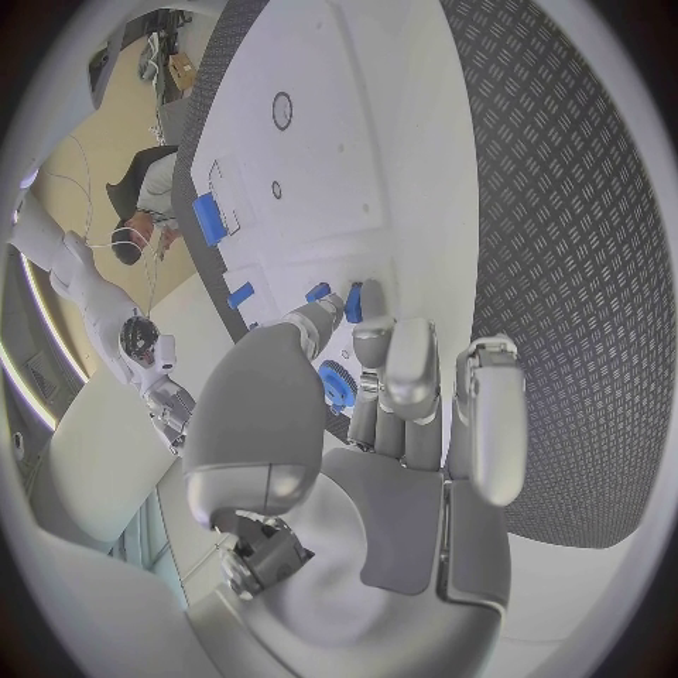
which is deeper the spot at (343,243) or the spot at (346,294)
the spot at (346,294)
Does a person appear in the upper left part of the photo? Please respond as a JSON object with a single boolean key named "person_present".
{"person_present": true}
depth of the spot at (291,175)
121 millimeters
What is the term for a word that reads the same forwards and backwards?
A palindrome
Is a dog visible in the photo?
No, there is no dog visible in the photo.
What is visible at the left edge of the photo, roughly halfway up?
It is a white robotic arm.
